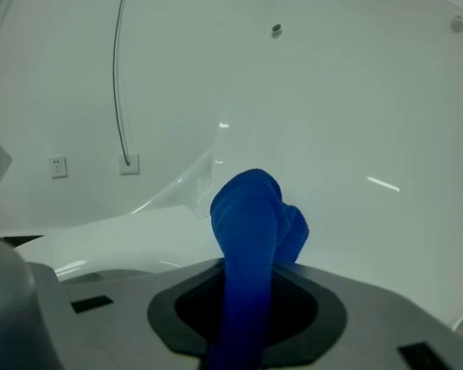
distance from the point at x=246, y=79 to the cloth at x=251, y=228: 0.219m.
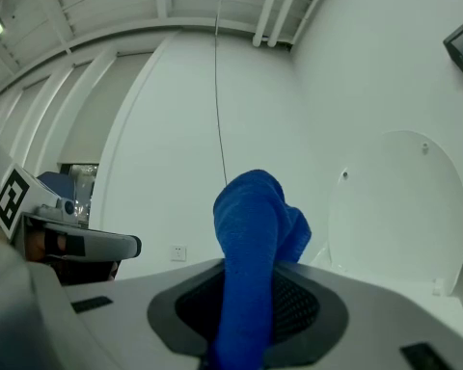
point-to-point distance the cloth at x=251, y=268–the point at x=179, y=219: 0.819m.
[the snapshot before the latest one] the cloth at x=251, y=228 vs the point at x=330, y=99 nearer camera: The cloth at x=251, y=228.
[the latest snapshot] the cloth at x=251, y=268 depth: 0.076m.
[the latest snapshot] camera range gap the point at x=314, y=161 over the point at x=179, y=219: 0.176m.
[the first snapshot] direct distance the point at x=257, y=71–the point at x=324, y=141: 0.151m.
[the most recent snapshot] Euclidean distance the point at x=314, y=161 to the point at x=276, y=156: 0.316m.
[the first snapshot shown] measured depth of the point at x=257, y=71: 0.185m.
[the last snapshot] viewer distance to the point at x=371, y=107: 0.494m.
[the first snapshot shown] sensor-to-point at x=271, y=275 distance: 0.079m.
